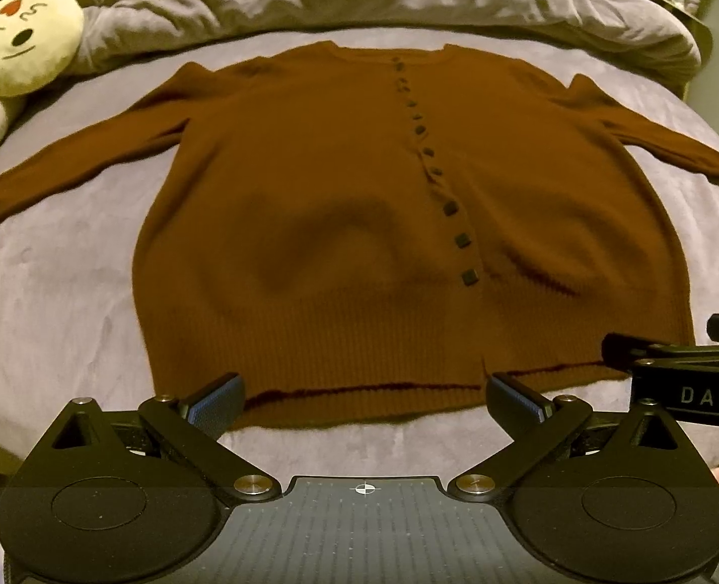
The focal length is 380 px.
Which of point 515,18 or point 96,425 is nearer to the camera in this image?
point 96,425

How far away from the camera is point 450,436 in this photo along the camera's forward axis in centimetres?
20.7

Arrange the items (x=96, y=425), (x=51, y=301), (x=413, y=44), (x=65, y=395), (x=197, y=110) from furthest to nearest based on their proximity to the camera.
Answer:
(x=413, y=44) > (x=197, y=110) > (x=51, y=301) > (x=65, y=395) > (x=96, y=425)

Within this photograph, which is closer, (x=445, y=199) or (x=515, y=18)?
(x=445, y=199)

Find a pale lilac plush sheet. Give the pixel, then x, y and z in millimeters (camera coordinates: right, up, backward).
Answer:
(61, 294), at (-254, -4, -245)

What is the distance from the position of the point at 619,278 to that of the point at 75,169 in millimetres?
545

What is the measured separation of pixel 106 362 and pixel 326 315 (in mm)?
164

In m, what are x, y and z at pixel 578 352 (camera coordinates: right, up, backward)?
(0.151, -0.042, -0.227)

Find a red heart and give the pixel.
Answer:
(12, 7)

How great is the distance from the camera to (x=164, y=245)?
250 mm

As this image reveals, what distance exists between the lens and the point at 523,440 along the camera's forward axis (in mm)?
75

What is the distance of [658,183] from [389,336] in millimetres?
368

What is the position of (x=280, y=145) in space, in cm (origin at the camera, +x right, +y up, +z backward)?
(-7.3, 13.5, -32.4)

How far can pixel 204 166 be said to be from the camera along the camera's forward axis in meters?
0.30

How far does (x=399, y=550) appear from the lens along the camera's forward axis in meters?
0.05

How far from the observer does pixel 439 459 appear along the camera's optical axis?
20.0 cm

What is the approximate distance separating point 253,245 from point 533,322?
20.1 cm

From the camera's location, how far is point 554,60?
0.51 meters

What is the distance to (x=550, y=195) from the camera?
277mm
